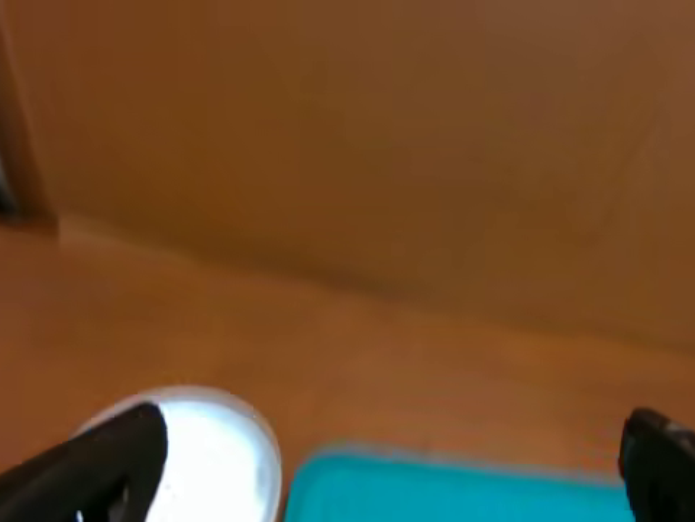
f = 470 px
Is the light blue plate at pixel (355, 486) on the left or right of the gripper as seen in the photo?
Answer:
Left.
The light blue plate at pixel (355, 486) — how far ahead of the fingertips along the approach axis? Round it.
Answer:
Roughly 25 centimetres.
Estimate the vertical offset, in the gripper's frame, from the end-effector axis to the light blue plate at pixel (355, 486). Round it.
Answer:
Down 34 centimetres.
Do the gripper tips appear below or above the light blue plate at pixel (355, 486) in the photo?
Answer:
Above.
